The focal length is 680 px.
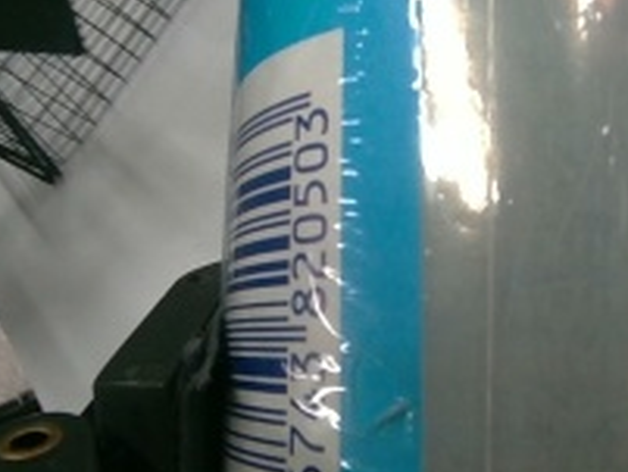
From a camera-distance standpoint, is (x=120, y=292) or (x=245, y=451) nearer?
(x=245, y=451)

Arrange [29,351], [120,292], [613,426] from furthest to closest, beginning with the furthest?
[29,351], [120,292], [613,426]

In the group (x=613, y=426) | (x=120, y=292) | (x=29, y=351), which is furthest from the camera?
(x=29, y=351)

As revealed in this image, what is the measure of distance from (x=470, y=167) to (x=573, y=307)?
0.017 meters

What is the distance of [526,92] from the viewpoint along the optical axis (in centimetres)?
6.4

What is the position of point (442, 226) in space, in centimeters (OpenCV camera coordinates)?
(1.2, -0.1, 6.4)

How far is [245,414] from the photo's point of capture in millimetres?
74

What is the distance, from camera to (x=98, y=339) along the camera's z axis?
288 millimetres

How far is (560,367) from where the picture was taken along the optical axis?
6.1 cm

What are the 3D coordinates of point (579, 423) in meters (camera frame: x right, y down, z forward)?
(0.025, 0.018, 0.061)

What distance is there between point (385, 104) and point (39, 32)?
0.616 ft

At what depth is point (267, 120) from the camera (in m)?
0.076

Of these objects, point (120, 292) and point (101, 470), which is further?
point (120, 292)

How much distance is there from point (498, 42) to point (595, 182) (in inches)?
0.66

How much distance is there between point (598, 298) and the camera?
6.2cm

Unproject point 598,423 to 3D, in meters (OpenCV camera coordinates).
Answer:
(0.027, 0.018, 0.061)

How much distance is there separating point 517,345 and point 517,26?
0.031 metres

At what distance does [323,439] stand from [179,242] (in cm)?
22.1

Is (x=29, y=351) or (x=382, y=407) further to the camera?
(x=29, y=351)

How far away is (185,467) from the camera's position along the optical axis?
7.0 centimetres

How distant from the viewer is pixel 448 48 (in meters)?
0.067

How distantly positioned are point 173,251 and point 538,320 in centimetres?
23.0

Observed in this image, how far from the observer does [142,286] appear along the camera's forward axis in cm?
28.4
